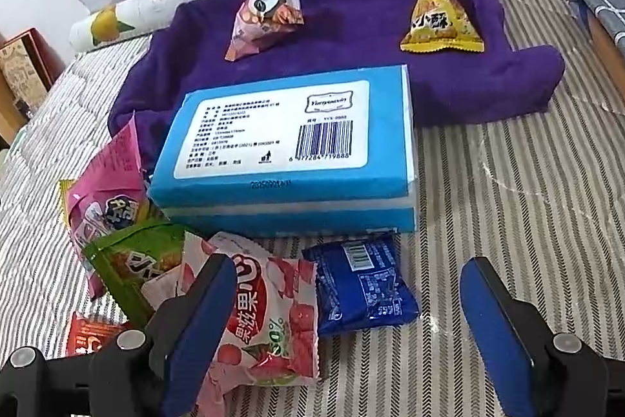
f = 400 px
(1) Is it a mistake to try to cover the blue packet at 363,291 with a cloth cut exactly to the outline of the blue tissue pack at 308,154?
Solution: no
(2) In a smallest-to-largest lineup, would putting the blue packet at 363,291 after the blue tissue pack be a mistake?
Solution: yes
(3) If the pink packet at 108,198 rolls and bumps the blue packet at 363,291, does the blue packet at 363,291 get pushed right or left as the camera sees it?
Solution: right
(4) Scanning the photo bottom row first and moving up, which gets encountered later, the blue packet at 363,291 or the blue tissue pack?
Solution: the blue tissue pack
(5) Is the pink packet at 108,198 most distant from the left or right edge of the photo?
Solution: right
